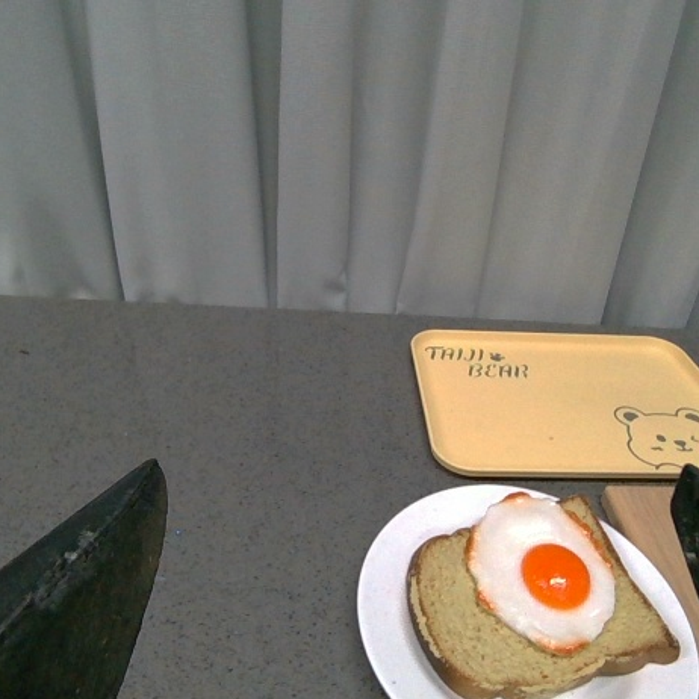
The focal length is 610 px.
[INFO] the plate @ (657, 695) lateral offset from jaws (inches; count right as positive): 6.1
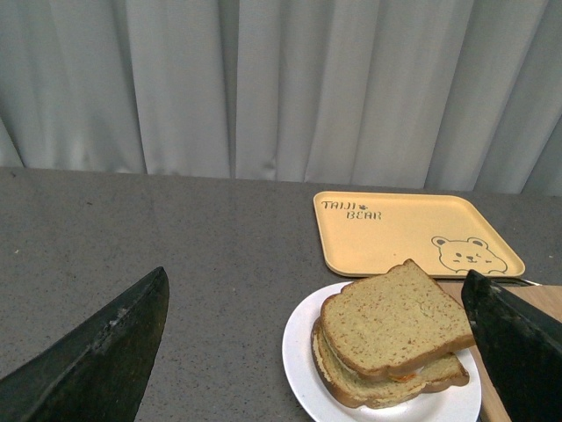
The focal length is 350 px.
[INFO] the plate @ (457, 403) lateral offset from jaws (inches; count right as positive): 6.2
